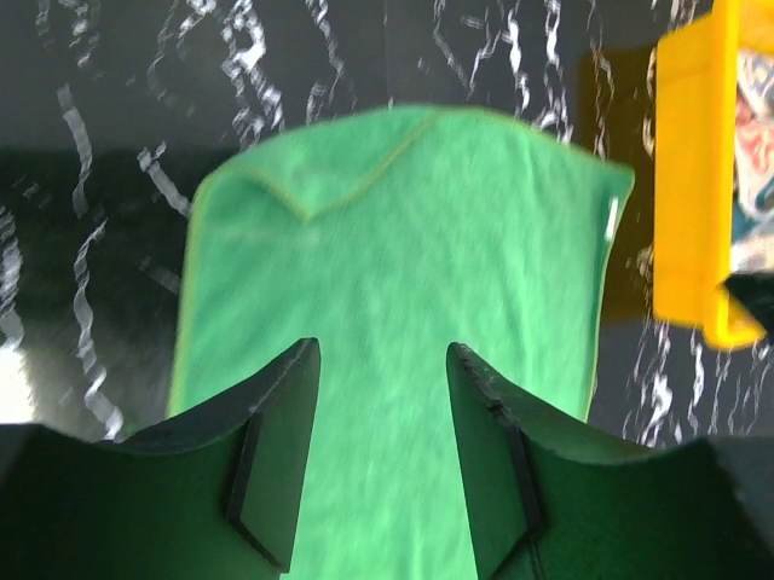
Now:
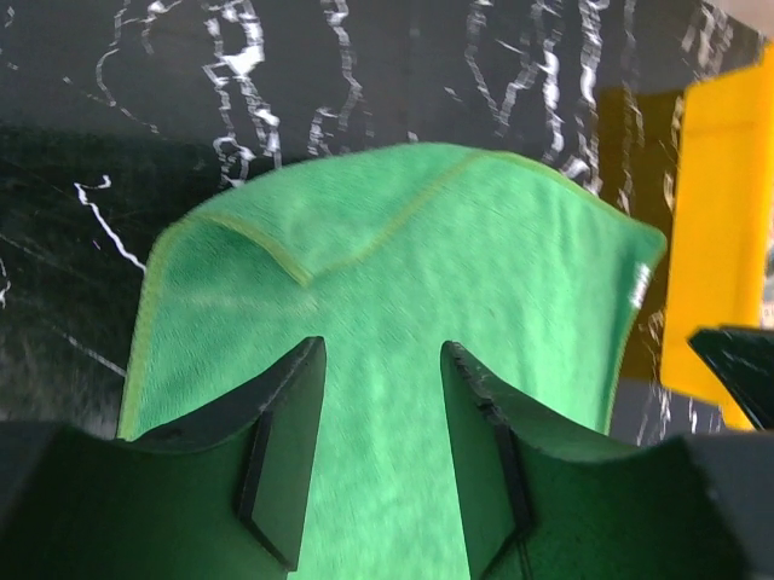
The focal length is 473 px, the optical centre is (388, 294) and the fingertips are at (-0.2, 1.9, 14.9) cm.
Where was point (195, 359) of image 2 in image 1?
[229, 278]
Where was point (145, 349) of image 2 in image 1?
[193, 271]
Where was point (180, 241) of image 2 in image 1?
[213, 189]
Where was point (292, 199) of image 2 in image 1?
[292, 155]
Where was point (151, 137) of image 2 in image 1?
[189, 117]
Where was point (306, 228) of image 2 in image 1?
[304, 177]
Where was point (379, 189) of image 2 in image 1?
[362, 144]
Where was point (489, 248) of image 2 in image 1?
[465, 191]
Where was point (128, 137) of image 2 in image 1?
[173, 118]
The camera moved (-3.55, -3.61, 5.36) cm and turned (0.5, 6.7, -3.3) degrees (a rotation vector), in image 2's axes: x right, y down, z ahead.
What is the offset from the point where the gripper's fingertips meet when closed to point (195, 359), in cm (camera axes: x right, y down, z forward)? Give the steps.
Same point in image 1: (229, 278)
Lens distortion: small
With the camera's turn undone = (229, 278) rotated by (-0.5, -6.7, 3.3) degrees = (166, 270)
Parallax in y = 270 − 359 = -89 px
Pixels from centre = 270 − 294 = -24 px
Depth = (focal length × move down − pixels from centre × move ahead) / parallax = (473 × (-3.61) − (-24) × 5.36) / (-89) = (-1707.53 − (-128.64)) / (-89) = -1578.89 / (-89) = 17.7 cm
Right of the camera = (x − centre x) × depth / focal length = (195 − 388) × 17.7 / 473 = -7.2 cm
Down from the camera = (y − centre y) × depth / focal length = (359 − 294) × 17.7 / 473 = 2.4 cm
From the fingertips = (right, down, depth) − fingertips = (-7.2, 2.4, 17.7) − (-0.2, 1.9, 14.9) = (-7.0, 0.5, 2.8) cm
Would closing now pinch that exact spot? no
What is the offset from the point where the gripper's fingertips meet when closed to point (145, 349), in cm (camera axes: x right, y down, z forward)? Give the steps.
Same point in image 1: (193, 271)
Lens distortion: small
With the camera's turn undone = (193, 271) rotated by (-0.5, -6.7, 3.3) degrees = (127, 260)
Parallax in y = 260 − 349 = -89 px
Pixels from centre = 260 − 294 = -34 px
Depth = (focal length × move down − pixels from centre × move ahead) / parallax = (473 × (-3.61) − (-34) × 5.36) / (-89) = (-1707.53 − (-182.24)) / (-89) = -1525.29 / (-89) = 17.1 cm
Right of the camera = (x − centre x) × depth / focal length = (145 − 388) × 17.1 / 473 = -8.8 cm
Down from the camera = (y − centre y) × depth / focal length = (349 − 294) × 17.1 / 473 = 2.0 cm
From the fingertips = (right, down, depth) − fingertips = (-8.8, 2.0, 17.1) − (-0.2, 1.9, 14.9) = (-8.6, 0.1, 2.2) cm
Would closing now pinch that exact spot? no
